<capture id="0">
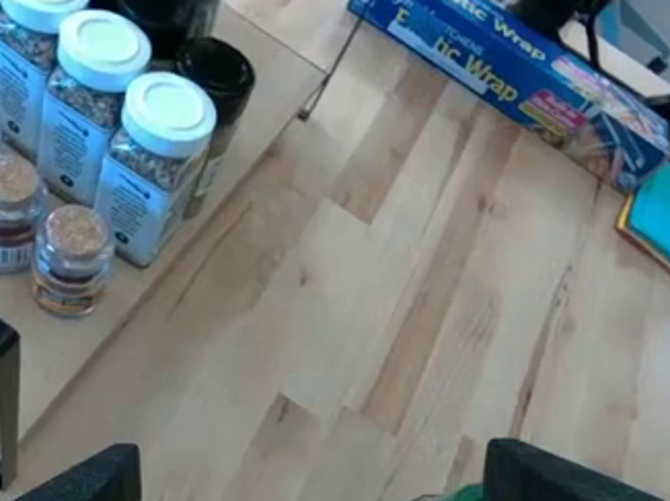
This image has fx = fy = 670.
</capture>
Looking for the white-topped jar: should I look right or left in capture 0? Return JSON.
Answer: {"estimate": "left"}
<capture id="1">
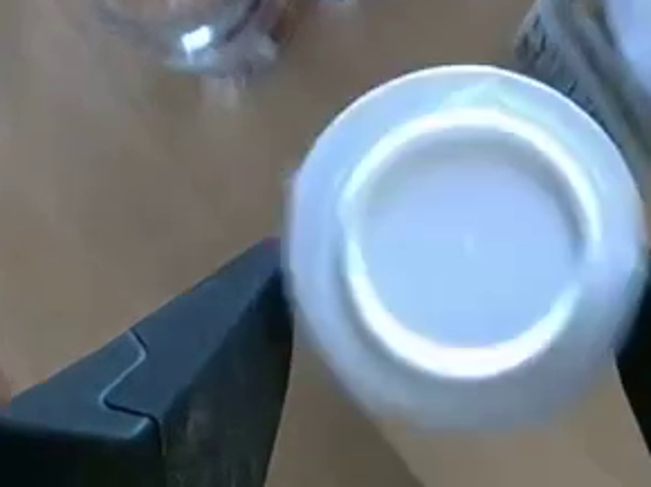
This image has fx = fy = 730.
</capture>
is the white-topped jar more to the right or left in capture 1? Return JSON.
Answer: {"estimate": "right"}
